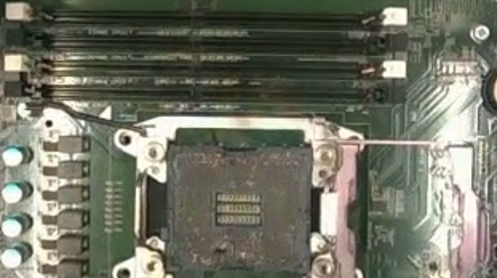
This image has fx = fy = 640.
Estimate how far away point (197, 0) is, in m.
0.264
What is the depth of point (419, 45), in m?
0.264
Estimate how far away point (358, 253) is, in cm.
26.4
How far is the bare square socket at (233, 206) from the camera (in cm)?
26.6
